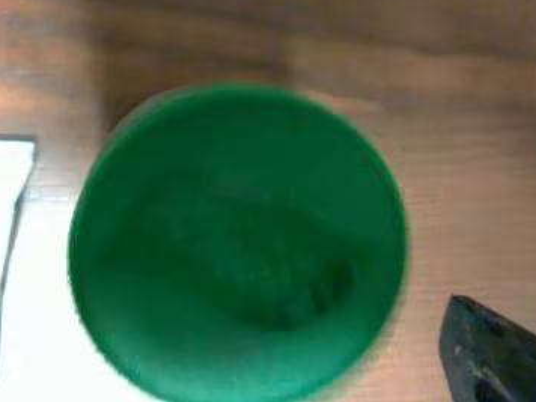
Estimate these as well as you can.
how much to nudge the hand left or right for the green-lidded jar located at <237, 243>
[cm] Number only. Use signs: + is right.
+0.6
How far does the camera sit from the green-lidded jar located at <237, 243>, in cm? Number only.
9.2
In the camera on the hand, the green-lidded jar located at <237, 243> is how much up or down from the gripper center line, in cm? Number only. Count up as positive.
+2.0
